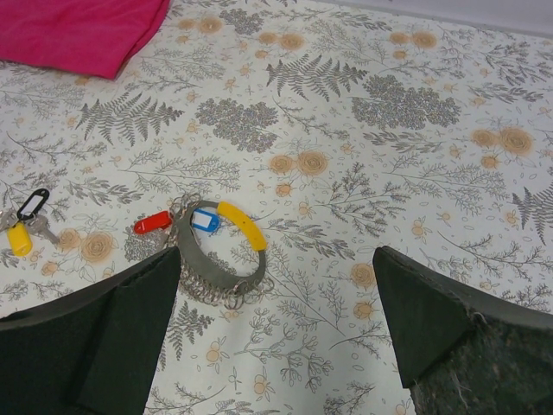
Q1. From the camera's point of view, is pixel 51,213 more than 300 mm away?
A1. Yes.

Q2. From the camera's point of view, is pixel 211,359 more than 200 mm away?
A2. Yes.

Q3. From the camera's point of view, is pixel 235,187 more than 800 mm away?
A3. No.

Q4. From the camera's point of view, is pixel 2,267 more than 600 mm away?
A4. No.

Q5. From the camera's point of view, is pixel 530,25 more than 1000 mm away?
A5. No.

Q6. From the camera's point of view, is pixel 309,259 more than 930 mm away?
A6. No.

